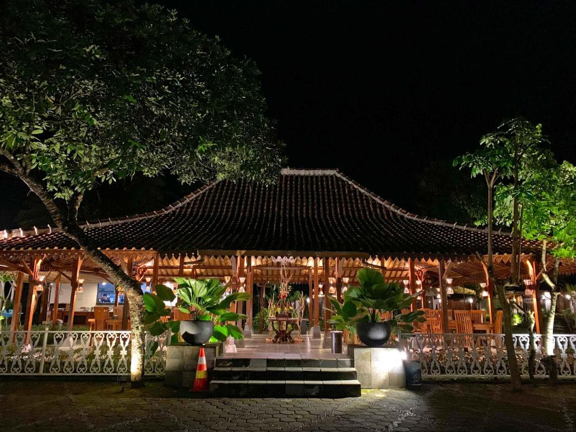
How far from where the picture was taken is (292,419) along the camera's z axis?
547cm

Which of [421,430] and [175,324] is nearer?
[421,430]

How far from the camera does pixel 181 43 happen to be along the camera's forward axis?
6852 mm

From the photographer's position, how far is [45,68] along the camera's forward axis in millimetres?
5902

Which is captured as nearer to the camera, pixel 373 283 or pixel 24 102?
pixel 24 102

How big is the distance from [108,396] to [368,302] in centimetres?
491

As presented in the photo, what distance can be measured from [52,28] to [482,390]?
370 inches

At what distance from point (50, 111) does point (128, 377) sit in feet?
17.7

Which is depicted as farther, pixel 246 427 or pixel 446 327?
pixel 446 327

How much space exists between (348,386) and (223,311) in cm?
285

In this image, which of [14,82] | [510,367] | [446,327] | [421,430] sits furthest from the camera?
[446,327]

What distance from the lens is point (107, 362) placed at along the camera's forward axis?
27.5 ft

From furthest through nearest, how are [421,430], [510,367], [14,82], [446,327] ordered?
[446,327], [510,367], [14,82], [421,430]

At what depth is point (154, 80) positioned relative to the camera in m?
6.55

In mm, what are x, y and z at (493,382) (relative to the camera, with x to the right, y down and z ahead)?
(4231, 3432, 8195)

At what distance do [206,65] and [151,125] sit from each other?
1.48 meters

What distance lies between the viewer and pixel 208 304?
26.5ft

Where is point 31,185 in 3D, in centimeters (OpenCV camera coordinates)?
(-457, -54, 711)

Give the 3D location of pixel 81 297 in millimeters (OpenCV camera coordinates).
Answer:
(-10341, 4066, 19922)

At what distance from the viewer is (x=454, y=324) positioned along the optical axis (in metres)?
12.0

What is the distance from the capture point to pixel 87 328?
14.8 meters

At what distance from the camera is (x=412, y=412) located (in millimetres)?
5836

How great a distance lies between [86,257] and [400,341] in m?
9.08
